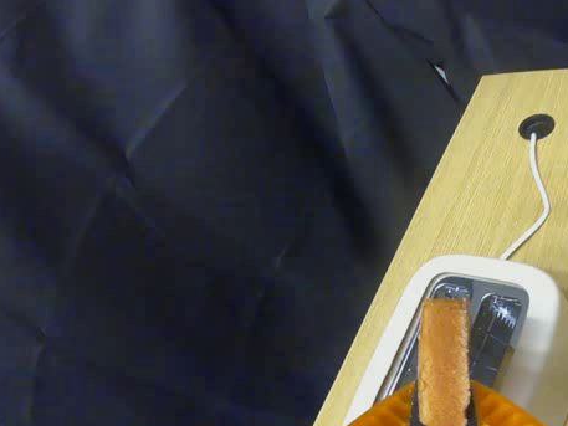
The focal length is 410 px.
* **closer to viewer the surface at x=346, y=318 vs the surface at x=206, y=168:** the surface at x=206, y=168
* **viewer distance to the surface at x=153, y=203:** 71.9 centimeters
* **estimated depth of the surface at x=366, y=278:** 99.5 centimeters
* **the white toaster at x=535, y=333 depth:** 20.0 centimeters
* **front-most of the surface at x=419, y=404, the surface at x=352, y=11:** the surface at x=419, y=404
